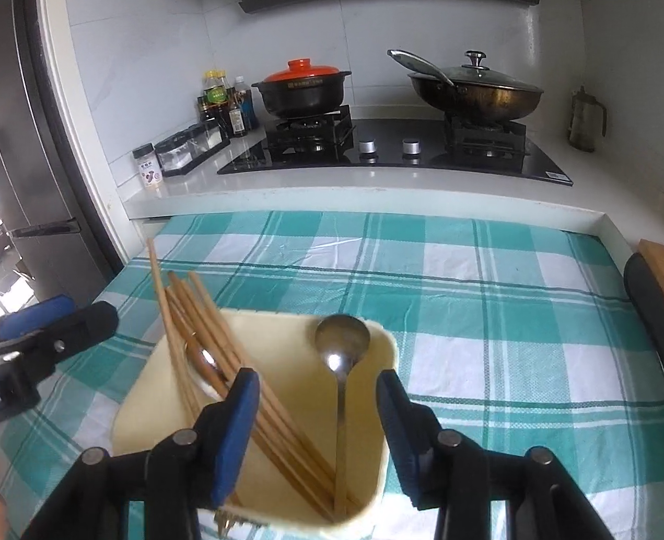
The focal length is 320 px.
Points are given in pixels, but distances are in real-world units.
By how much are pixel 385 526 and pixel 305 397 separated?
12.6 cm

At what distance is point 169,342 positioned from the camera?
203 mm

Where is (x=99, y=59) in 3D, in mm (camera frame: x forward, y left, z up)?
(494, 548, 527)

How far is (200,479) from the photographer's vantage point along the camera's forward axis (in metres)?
0.063

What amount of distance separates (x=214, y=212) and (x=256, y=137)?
41.8cm

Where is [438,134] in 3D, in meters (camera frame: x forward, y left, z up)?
(0.741, -0.275, 0.350)

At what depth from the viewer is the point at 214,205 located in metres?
0.613

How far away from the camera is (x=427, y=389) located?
283 mm

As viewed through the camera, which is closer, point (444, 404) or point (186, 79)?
point (444, 404)

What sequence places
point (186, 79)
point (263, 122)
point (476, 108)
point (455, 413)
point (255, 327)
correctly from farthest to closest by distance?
point (263, 122) → point (186, 79) → point (476, 108) → point (455, 413) → point (255, 327)

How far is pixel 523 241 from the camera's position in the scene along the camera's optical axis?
440 millimetres

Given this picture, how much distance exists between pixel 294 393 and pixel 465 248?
0.338 metres

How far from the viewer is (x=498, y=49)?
71.2 cm

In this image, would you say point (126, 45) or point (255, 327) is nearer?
point (255, 327)

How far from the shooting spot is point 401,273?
1.377ft

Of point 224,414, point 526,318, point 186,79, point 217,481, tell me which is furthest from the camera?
point 186,79

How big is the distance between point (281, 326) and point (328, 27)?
1006 mm

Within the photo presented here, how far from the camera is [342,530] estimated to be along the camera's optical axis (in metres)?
0.104

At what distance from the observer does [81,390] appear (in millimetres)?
307

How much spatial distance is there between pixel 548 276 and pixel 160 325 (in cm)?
54.7

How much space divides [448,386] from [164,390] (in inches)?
9.84

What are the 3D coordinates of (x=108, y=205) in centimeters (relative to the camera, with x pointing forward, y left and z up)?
(62.9, 53.5, 16.5)

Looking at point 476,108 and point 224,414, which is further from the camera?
point 476,108
